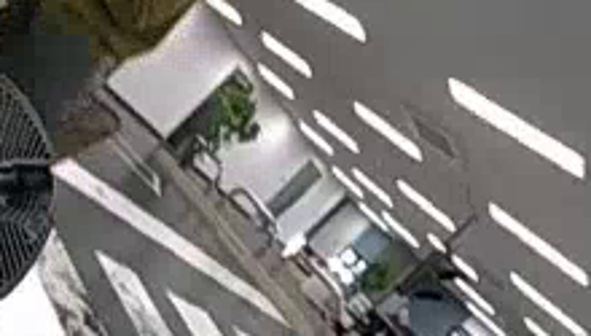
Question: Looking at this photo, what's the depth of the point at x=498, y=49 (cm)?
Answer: 390.5 cm.

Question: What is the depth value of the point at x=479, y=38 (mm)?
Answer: 3968 mm.

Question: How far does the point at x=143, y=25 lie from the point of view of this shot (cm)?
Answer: 152.6 cm.

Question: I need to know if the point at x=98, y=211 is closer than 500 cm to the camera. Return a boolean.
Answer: True

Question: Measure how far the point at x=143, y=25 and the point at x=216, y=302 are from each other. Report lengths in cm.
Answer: 361.1 cm.

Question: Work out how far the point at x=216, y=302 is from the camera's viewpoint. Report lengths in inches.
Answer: 188.9 in.

